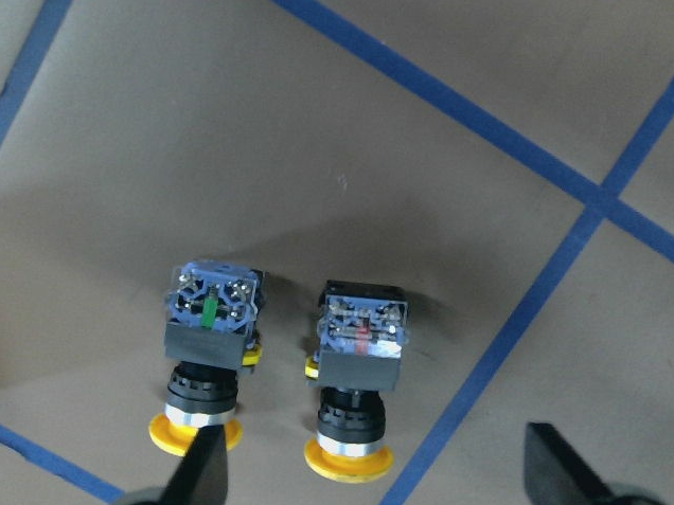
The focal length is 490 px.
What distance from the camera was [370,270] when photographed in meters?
0.218

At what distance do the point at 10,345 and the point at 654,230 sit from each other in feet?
0.964

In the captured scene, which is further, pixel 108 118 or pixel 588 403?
pixel 588 403

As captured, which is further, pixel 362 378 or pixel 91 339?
pixel 91 339

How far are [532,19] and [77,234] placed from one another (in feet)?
0.701

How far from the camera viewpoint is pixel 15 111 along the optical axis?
20.7 cm

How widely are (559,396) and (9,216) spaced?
26.0 centimetres

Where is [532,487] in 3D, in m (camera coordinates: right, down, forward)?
(0.056, 0.067, 0.140)

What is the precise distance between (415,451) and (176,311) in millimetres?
129

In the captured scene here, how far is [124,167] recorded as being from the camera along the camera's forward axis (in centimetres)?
21.1

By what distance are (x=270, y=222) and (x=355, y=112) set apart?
0.195 ft

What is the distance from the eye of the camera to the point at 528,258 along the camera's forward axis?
21.6 cm

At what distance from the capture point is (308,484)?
23.5 cm

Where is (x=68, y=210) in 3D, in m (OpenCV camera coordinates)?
(-0.117, -0.018, 0.214)

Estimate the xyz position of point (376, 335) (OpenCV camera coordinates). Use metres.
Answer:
(0.016, 0.032, 0.192)

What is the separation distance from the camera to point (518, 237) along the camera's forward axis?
0.215 m

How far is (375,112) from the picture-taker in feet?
0.679

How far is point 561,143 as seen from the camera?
0.684ft

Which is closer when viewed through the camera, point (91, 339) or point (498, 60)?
point (498, 60)

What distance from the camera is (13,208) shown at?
0.214 m

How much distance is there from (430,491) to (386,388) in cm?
7.7
